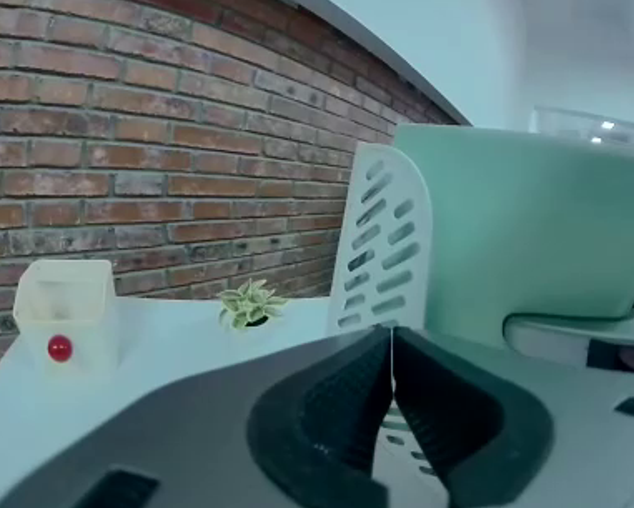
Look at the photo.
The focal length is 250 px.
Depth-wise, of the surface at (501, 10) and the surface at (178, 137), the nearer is the surface at (178, 137).
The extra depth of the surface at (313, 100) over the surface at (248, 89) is 12.3 centimeters.
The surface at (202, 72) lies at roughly 48.6 centimeters from the camera.
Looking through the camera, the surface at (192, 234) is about 64.7 centimeters away.
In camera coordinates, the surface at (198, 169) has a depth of 58.9 centimeters.
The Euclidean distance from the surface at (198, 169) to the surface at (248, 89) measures 23.6 centimeters.
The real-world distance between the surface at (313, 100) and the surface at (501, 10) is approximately 180.0 centimeters.
